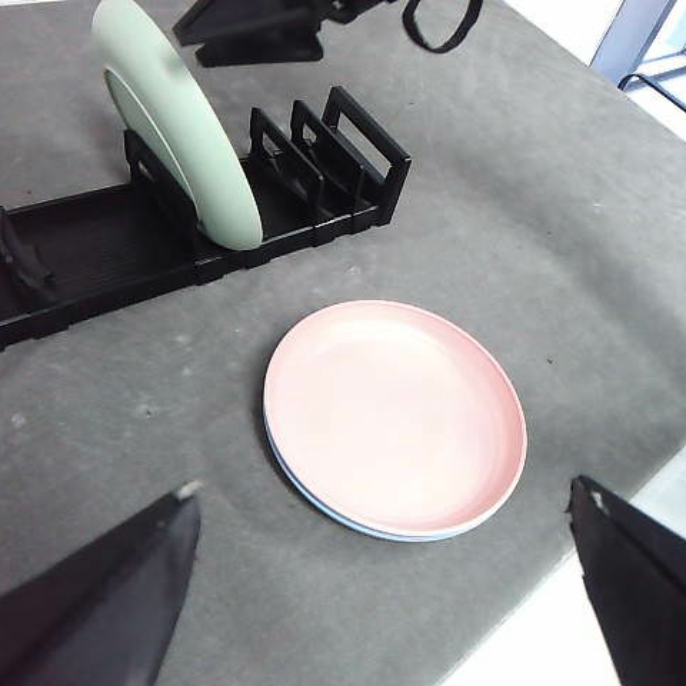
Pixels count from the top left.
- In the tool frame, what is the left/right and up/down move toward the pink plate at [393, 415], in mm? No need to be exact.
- 4 mm right, 160 mm down
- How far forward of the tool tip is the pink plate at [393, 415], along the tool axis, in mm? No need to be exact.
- 353 mm
